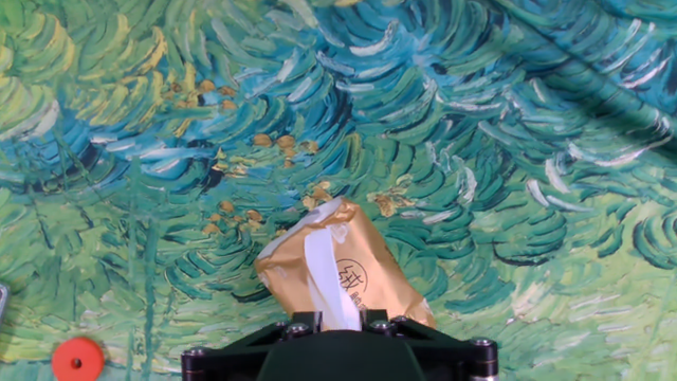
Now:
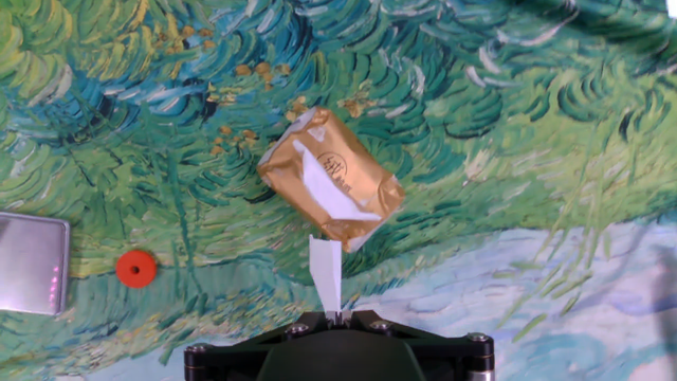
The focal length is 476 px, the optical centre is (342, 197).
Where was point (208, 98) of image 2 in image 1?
[214, 166]
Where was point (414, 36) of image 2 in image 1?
[470, 134]
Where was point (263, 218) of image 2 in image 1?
[251, 323]
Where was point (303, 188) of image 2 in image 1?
[307, 297]
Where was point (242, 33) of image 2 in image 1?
[270, 99]
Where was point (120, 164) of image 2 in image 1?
[89, 227]
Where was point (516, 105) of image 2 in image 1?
[583, 234]
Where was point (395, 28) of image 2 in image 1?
[449, 121]
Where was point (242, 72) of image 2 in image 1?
[261, 142]
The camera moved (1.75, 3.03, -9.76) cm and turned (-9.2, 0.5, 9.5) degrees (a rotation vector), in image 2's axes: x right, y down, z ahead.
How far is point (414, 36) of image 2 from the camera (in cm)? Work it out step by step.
In image 1: (470, 134)
Lens distortion: small
Corrected for the turn = (470, 134) rotated by (9.2, -0.5, -9.5) degrees = (451, 33)
Shift in x = 451 − 414 = 37 px
Pixels from centre = 451 − 342 = 109 px
Depth = (focal length × move right − pixels from centre × move ahead) / shift = (476 × 1.75 − 109 × (-9.76)) / 37 = (833 − (-1063.84)) / 37 = 1896.84 / 37 = 51.3 cm
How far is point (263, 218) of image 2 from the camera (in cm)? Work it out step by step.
In image 1: (251, 323)
Lens distortion: small
Corrected for the turn = (251, 323) rotated by (9.2, -0.5, -9.5) degrees = (265, 257)
Shift in y = 257 − 218 = 39 px
Pixels from centre = 257 − 197 = 60 px
Depth = (focal length × move down − pixels from centre × move ahead) / shift = (476 × 3.03 − 60 × (-9.76)) / 39 = (1442.28 − (-585.6)) / 39 = 2027.88 / 39 = 52.0 cm
